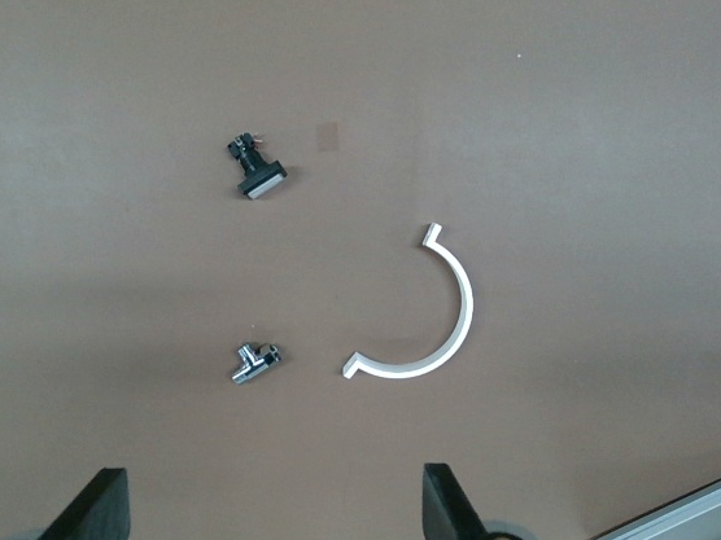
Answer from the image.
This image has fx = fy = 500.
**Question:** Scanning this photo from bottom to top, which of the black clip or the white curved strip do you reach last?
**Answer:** the black clip

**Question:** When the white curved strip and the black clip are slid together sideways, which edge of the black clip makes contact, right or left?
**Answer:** right

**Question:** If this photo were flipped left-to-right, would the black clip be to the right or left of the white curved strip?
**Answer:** right

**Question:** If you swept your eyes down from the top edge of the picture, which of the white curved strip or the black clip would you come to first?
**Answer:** the black clip

